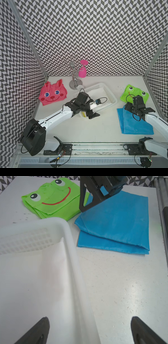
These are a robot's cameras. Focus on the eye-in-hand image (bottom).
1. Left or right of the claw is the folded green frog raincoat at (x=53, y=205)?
Left
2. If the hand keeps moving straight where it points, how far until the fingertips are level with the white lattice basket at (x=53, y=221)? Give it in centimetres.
Approx. 18.3 cm
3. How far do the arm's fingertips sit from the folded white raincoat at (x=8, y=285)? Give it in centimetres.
Approx. 24.9 cm
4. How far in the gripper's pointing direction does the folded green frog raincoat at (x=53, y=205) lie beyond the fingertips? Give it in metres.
Approx. 0.350 m
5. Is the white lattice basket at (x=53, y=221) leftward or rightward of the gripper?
Left
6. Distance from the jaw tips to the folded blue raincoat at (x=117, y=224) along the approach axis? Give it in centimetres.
Approx. 27.4 cm
